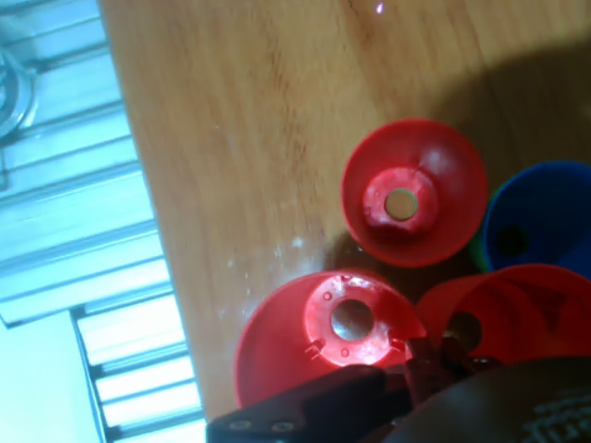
d_depth(the spot at pixel (253, 196), the spot at pixel (400, 153)): 2.2 inches.
viewer distance to the spot at pixel (58, 25): 16.7 inches.
the spot at pixel (150, 259) camera range: 16.1 inches.
